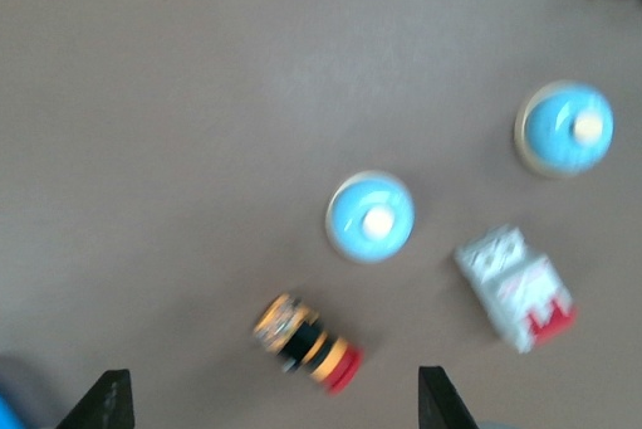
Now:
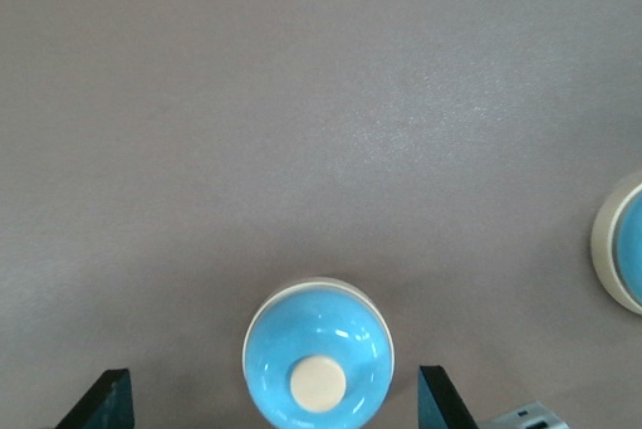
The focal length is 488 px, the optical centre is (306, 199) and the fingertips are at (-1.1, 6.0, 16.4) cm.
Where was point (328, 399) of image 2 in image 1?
[384, 230]
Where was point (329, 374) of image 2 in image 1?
[383, 217]
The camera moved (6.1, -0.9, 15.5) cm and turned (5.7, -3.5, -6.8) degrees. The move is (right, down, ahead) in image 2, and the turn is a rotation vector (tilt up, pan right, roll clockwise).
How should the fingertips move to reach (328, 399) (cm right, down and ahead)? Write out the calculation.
Match in image 1: (384, 230)
Lens distortion: small
With the camera's turn undone = (384, 230) rotated by (-5.7, 3.5, 6.8) degrees = (409, 291)
Parallax in y = 291 − 399 = -108 px
Pixels from centre = 291 − 199 = 92 px
Depth = (focal length × move down − pixels from centre × move ahead) ÷ parallax = (488 × (-0.9) − 92 × 15.5) ÷ (-108) = (-439.2 − 1426) ÷ (-108) = -1865.2 ÷ (-108) = 17.3 cm
Right of the camera = (x − centre x) × depth ÷ focal length = (328 − 306) × 17.3 ÷ 488 = 0.8 cm
Down from the camera = (y − centre y) × depth ÷ focal length = (399 − 199) × 17.3 ÷ 488 = 7.1 cm
Offset = (right, down, depth) − fingertips = (0.8, 7.1, 17.3) − (-1.1, 6.0, 16.4) = (1.9, 1.1, 0.9) cm
If I closed now, would that point be between the fingertips? maybe
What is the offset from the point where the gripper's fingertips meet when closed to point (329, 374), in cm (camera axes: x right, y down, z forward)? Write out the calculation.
Match in image 1: (383, 217)
Lens distortion: small
With the camera's turn undone = (383, 217) rotated by (-5.7, 3.5, 6.8) degrees = (409, 277)
Parallax in y = 277 − 374 = -97 px
Pixels from centre = 277 − 199 = 78 px
Depth = (focal length × move down − pixels from centre × move ahead) ÷ parallax = (488 × (-0.9) − 78 × 15.5) ÷ (-97) = (-439.2 − 1209) ÷ (-97) = -1648.2 ÷ (-97) = 17.0 cm
Right of the camera = (x − centre x) × depth ÷ focal length = (329 − 306) × 17.0 ÷ 488 = 0.8 cm
Down from the camera = (y − centre y) × depth ÷ focal length = (374 − 199) × 17.0 ÷ 488 = 6.1 cm
Offset = (right, down, depth) − fingertips = (0.8, 6.1, 17.0) − (-1.1, 6.0, 16.4) = (1.9, 0.1, 0.6) cm
If I closed now, would that point be between the fingertips? maybe
